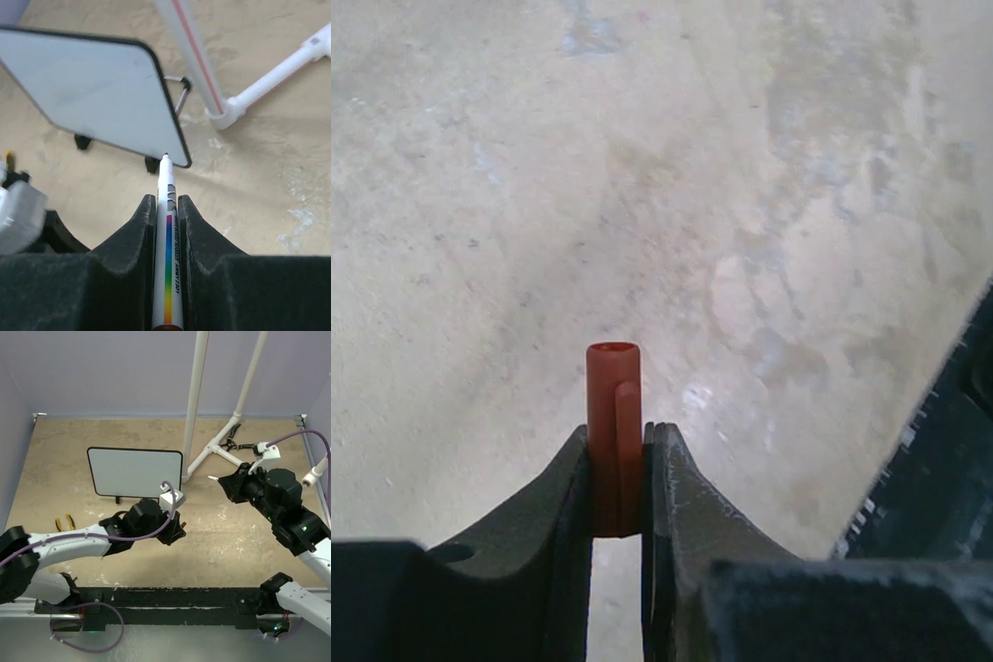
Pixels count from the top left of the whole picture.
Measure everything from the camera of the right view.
Edge to edge, how wide is the red marker cap located at 611,393? Report lengths in centimetres. Digits only.
1.0
depth from camera for the red marker cap located at 611,393
Report lengths in centimetres. Digits only.
11.2
What is the length of the red marker cap located at 611,393 at its widest or tallest, whichever is longer? Report lengths in centimetres. Digits only.
3.8
